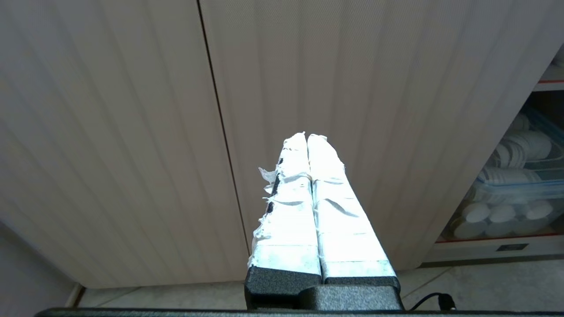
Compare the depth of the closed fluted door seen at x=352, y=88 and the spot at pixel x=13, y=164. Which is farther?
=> The spot at pixel x=13, y=164
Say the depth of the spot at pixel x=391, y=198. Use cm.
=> Roughly 52.5 centimetres
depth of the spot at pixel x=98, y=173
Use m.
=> Roughly 0.445 metres
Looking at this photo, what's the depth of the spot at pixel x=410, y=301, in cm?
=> Roughly 73.1 centimetres
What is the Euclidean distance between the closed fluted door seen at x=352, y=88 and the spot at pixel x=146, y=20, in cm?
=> Roughly 24.5 centimetres
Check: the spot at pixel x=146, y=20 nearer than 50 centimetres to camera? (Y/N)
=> Y
